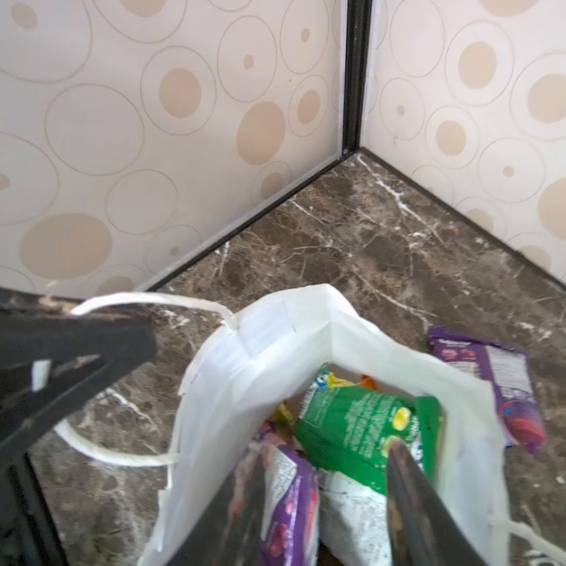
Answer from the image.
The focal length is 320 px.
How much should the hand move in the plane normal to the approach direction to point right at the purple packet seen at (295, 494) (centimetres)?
1.8 centimetres to the left and 11.6 centimetres down

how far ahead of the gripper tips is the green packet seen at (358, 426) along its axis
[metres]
roughly 0.124 metres

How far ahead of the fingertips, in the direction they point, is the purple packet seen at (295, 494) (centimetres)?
roughly 6.0 centimetres

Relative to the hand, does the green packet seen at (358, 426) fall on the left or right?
right

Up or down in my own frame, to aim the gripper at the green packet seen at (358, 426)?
down

